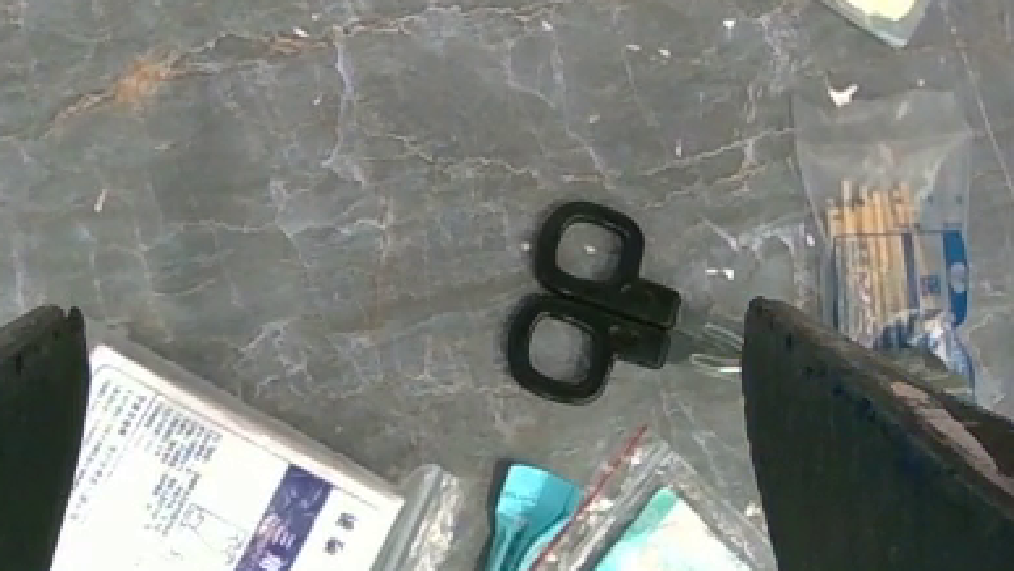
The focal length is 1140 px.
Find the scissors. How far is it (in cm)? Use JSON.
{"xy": [624, 310], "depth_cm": 35.0}
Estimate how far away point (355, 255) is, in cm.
34.4
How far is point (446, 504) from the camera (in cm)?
33.2
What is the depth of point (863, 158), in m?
0.37
